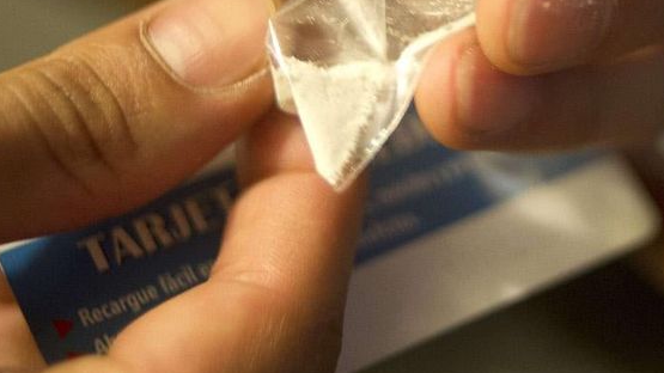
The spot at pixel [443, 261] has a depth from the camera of 0.195 metres.
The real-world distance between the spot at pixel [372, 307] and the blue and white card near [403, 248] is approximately 0.010 metres.
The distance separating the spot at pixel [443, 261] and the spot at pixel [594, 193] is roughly 0.031 metres.
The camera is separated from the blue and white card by 0.193 metres.
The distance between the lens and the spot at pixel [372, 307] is 0.186 metres.
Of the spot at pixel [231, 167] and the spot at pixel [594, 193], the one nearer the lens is the spot at pixel [231, 167].
